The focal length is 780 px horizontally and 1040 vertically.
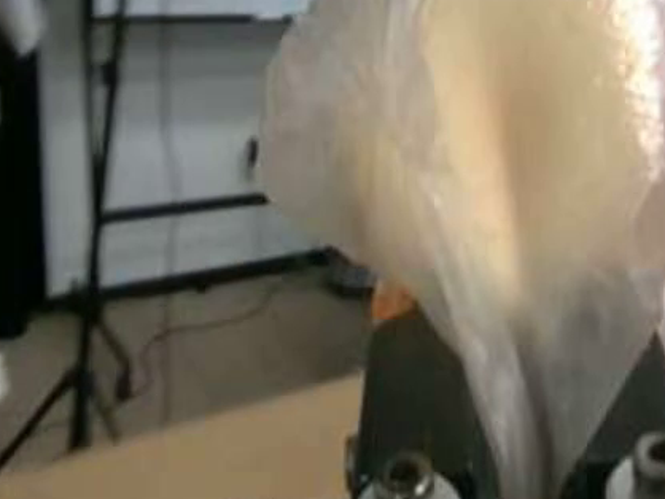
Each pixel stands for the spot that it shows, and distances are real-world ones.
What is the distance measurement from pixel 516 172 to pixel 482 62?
13mm

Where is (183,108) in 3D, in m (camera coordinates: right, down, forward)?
(-0.489, -0.356, 2.721)

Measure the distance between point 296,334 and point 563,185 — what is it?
7.902ft

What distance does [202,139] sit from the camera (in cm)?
277.4

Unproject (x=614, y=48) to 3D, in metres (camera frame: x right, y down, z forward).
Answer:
(0.041, -0.022, 0.109)

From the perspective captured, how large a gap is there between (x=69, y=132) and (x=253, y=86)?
23.98 inches

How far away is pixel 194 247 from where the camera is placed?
9.313 feet

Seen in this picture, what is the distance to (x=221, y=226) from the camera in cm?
286.0

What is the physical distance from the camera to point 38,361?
235.1cm

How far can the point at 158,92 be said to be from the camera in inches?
105.16

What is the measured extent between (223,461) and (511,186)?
20.96 inches

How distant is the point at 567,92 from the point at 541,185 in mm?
11

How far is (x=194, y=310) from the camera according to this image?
259.9 centimetres

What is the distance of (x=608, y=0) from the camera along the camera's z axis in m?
0.110

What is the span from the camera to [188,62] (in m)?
2.687

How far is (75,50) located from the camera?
8.214 feet

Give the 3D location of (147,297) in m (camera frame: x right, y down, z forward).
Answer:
(-0.590, 0.119, 2.644)
